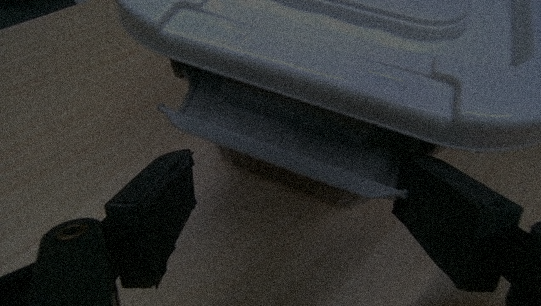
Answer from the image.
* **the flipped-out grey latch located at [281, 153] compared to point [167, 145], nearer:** flipped-out grey latch located at [281, 153]
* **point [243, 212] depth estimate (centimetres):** 19.6
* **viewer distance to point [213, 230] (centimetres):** 18.8
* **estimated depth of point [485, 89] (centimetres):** 8.2
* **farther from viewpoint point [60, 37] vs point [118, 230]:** point [60, 37]
